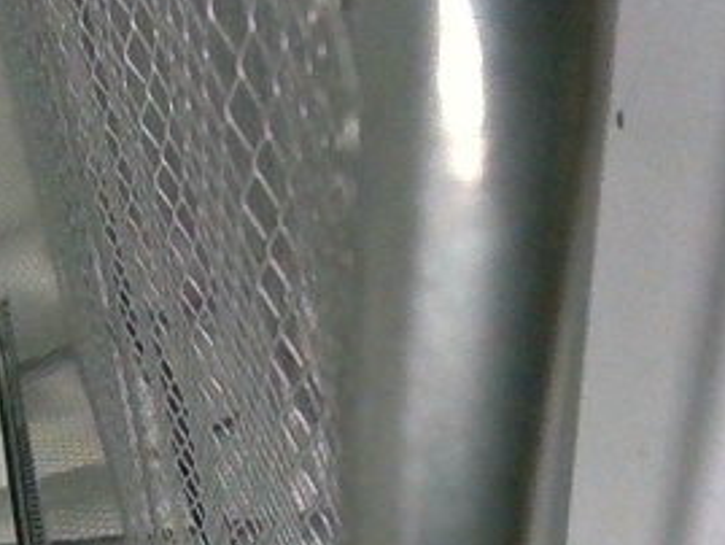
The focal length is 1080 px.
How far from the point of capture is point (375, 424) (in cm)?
6.8

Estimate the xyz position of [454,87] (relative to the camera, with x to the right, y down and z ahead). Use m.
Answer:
(0.005, -0.010, 0.062)

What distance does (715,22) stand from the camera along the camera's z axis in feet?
0.596

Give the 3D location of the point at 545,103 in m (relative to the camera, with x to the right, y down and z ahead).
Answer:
(0.010, -0.009, 0.063)

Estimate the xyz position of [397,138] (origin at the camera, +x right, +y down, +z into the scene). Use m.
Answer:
(0.002, -0.007, 0.064)

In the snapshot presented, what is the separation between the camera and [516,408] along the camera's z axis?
0.064m

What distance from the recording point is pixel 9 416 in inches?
15.46

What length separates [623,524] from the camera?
0.791 feet

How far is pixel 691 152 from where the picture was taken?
0.194m

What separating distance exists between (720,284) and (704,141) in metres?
0.024

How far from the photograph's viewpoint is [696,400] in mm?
207

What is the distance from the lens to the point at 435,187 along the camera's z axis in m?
0.063

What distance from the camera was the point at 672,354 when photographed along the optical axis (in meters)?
0.211
